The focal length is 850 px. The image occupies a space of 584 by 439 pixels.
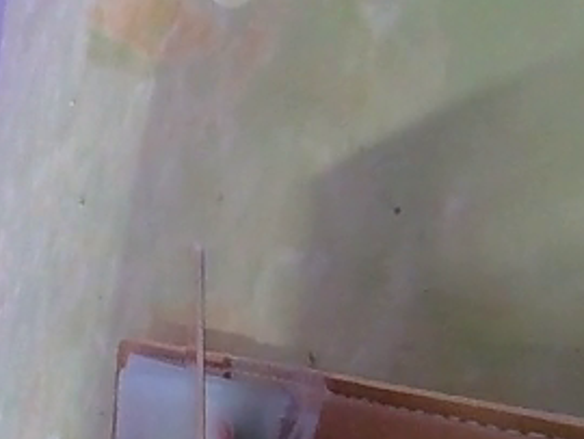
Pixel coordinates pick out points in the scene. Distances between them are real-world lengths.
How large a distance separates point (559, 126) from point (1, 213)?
429mm

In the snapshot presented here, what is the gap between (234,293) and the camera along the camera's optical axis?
0.575 ft

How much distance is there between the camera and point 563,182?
0.334 feet

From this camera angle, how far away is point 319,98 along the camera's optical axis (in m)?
0.157

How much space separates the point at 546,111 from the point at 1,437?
34.2 cm

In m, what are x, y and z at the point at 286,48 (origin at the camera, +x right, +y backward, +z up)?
(-0.002, -0.173, 0.034)

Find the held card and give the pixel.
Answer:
[202,411]

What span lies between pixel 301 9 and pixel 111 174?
12.6 centimetres

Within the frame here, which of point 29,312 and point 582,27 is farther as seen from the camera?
point 29,312

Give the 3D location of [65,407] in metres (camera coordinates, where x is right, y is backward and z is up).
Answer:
(-0.079, -0.283, -0.065)

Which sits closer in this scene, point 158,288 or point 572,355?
point 572,355

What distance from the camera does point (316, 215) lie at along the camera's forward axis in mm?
150

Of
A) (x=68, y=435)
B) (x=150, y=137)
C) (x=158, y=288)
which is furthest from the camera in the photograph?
(x=68, y=435)

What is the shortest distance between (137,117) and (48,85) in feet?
0.533

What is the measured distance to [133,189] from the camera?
0.825ft

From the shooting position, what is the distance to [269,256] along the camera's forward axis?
0.538 feet

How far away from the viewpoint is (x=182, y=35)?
0.769ft

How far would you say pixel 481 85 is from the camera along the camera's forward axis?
118 mm
